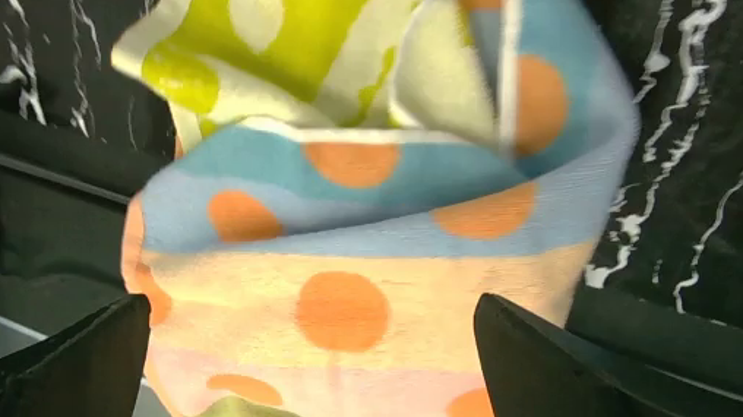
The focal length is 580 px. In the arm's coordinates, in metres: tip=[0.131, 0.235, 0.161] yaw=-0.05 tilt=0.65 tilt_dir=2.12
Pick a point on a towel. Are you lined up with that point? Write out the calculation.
Towel: at (394, 89)
Going straight down, the gripper lands at: (421, 194)
Offset right in the picture: about -0.015 m
Offset up in the picture: about 0.043 m
Picture right, in the arm's axes = (cos(yaw), sin(yaw)) = (cos(-0.05), sin(-0.05)) = (0.999, -0.050)
Picture up, in the arm's axes = (-sin(yaw), cos(yaw)) = (0.050, 0.999)
Move = offset right * picture right + offset up * picture up = -0.015 * (0.999, -0.050) + 0.043 * (0.050, 0.999) = (-0.013, 0.044) m
Target = tip + move = (0.131, 0.235) + (-0.013, 0.044) = (0.118, 0.279) m
Length of the move = sqrt((-0.013)^2 + 0.044^2) = 0.046 m
Lined up (within 0.02 m)? 0.046 >= 0.02, so no
